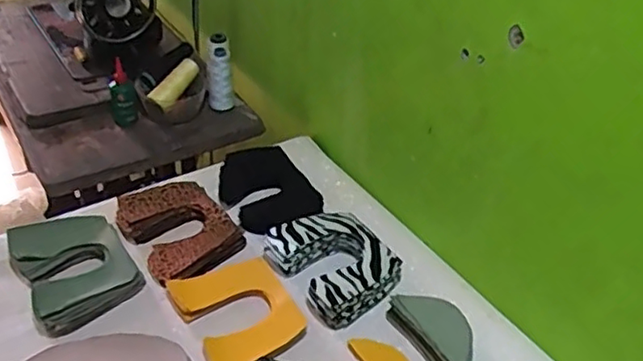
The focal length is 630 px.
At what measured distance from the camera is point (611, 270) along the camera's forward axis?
0.673m

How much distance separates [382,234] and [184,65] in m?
0.508

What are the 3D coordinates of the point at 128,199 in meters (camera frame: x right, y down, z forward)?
(-0.280, 0.028, 0.908)

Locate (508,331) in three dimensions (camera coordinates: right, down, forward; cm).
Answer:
(22.8, 18.4, 78.7)

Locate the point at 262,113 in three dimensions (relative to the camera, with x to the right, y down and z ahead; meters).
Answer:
(-0.113, -0.130, 1.224)

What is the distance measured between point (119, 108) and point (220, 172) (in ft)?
0.827

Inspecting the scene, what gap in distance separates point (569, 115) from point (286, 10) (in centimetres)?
60.2

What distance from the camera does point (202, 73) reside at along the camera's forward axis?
1.192 meters

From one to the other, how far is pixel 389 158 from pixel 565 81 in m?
0.335

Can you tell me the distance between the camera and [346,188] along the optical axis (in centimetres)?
100.5

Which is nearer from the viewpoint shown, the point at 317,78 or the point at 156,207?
the point at 156,207

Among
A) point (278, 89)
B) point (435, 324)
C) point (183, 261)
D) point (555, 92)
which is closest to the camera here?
point (555, 92)

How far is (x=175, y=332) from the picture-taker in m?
0.762

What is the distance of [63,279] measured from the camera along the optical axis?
31.13 inches

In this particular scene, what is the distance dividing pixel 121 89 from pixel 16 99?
0.229m

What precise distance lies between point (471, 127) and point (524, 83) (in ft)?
0.319

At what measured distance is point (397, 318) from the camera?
79.2cm

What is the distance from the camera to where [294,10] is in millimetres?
1090

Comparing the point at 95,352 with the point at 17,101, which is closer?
the point at 95,352

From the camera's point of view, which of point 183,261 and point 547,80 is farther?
point 183,261

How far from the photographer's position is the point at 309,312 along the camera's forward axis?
2.600 feet

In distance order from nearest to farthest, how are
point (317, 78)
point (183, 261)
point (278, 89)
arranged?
1. point (183, 261)
2. point (317, 78)
3. point (278, 89)

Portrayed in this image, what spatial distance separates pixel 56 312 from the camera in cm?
72.6
